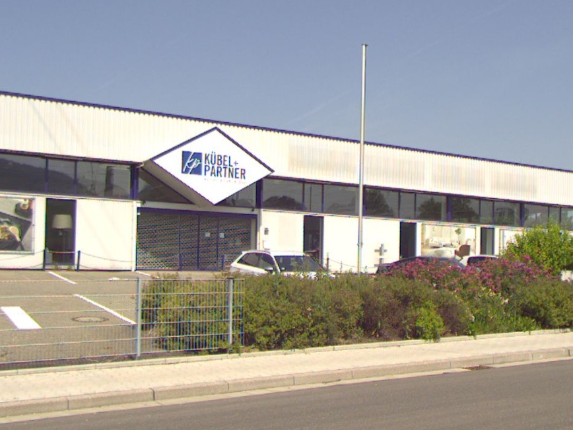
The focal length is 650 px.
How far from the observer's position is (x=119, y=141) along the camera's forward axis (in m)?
27.0

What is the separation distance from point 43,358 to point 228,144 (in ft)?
65.4

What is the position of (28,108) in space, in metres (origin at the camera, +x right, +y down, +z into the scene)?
(-9.96, -3.92, 25.25)

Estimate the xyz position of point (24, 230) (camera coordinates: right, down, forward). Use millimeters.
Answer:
(-10237, 570, 25450)

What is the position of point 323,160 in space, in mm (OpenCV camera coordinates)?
(1831, -2566, 32056)

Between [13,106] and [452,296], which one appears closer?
[452,296]

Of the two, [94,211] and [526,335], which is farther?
[94,211]

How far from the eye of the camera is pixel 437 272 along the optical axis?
1400cm

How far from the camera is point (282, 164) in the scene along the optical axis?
3081 cm

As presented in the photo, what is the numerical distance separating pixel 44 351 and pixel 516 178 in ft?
113

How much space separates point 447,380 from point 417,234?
1077 inches

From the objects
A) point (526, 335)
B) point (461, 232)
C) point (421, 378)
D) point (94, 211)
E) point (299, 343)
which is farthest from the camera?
point (461, 232)

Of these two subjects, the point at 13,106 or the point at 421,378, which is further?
the point at 13,106

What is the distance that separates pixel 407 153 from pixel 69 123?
1740 centimetres

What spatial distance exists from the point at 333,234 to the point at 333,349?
2242 cm

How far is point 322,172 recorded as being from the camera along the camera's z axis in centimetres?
3197

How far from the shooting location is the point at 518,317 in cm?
1351

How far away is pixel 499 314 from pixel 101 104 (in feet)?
61.7

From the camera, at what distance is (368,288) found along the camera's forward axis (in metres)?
11.7

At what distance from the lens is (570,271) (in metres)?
17.2

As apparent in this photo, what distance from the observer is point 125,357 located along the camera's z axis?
9035 mm

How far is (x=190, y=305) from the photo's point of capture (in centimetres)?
1072

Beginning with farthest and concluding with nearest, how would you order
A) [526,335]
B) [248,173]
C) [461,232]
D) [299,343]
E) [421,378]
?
[461,232] > [248,173] > [526,335] > [299,343] > [421,378]
